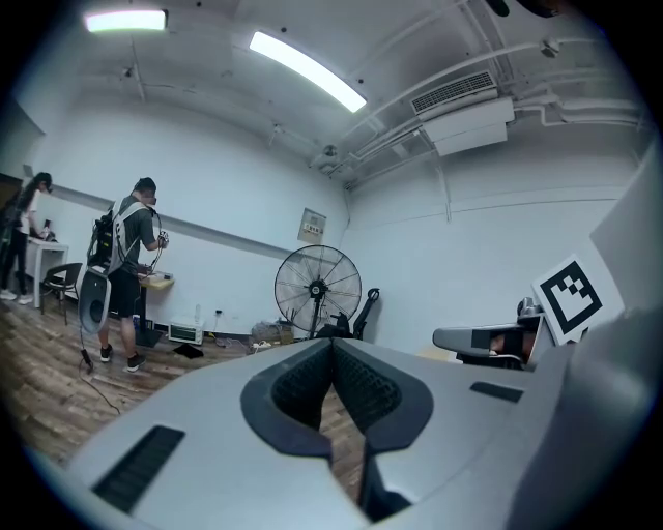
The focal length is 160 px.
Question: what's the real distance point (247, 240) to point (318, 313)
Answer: about 154.0 cm

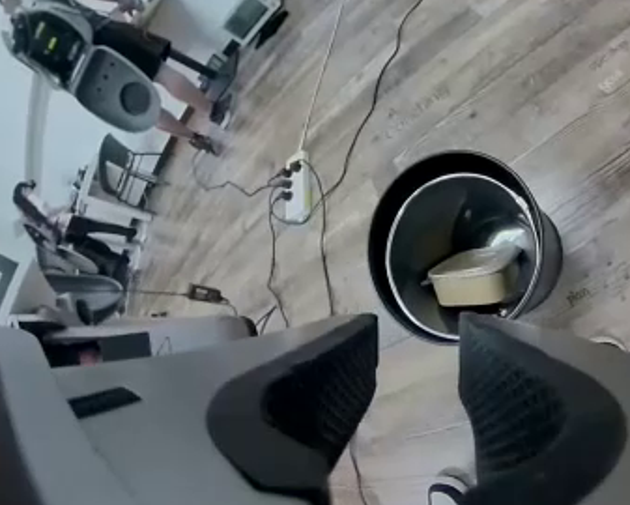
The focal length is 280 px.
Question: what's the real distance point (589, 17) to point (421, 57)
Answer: about 46.8 cm

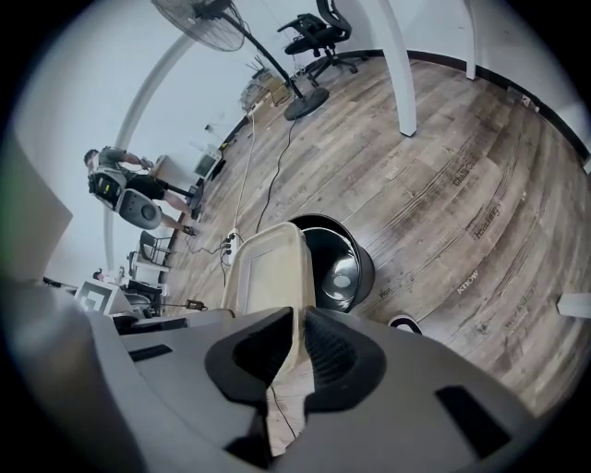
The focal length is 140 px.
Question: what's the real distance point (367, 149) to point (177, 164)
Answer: about 253.5 cm

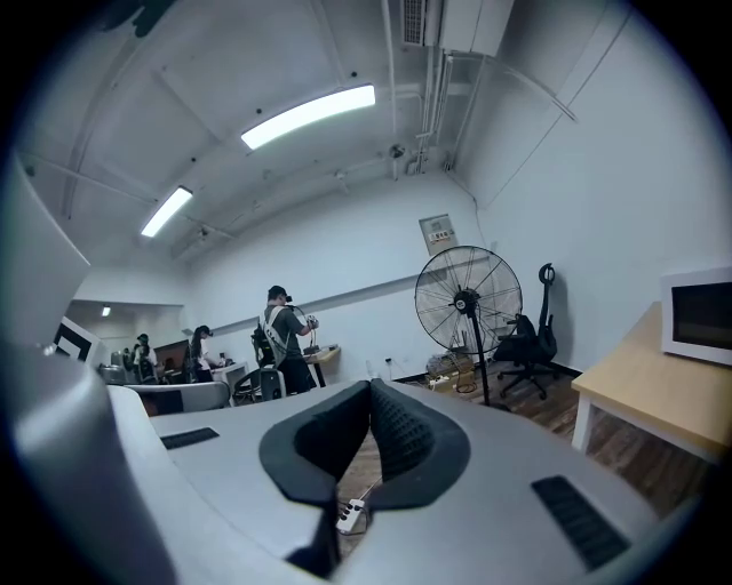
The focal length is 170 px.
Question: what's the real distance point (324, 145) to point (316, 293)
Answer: about 210.4 cm

